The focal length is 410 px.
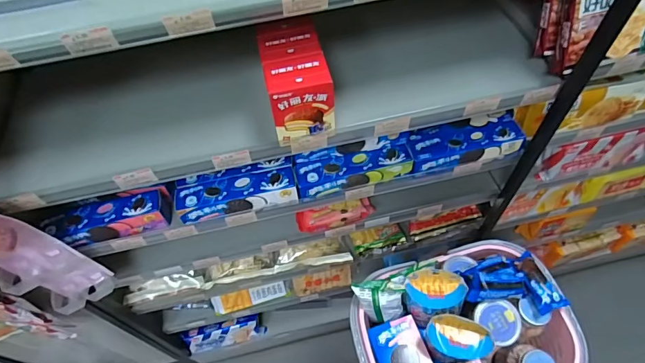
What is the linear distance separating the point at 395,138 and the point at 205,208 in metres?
0.362

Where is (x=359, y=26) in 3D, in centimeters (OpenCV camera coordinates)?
(6.6, -27.6, 73.1)

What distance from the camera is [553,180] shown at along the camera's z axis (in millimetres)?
953

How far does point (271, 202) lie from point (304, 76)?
0.913 feet

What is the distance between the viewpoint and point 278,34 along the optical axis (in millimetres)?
594

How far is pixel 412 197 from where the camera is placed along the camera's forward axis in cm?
89.5

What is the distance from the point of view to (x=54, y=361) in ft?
3.721

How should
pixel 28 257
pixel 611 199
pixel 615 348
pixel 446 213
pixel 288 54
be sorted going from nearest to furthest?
pixel 288 54 < pixel 28 257 < pixel 446 213 < pixel 611 199 < pixel 615 348

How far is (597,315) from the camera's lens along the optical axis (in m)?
1.787

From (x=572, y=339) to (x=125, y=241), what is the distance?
0.857 metres

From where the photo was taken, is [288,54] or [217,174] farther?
[217,174]

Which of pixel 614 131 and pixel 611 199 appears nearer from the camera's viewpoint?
pixel 614 131

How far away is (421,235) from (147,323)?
0.790 m

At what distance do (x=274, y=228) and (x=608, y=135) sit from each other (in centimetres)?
70.2

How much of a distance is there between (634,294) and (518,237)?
920 mm

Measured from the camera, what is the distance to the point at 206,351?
1340 millimetres

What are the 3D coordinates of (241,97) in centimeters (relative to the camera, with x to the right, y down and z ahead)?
(-15.9, -16.6, 80.4)

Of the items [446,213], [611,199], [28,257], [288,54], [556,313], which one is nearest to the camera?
[288,54]

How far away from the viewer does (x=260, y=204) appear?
739 millimetres

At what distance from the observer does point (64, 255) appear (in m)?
0.687

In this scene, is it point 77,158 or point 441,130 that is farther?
point 441,130

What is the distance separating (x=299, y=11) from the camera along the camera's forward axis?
1.619 ft

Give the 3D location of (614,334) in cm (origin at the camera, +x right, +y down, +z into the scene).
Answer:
(122.1, 64.2, 173.4)
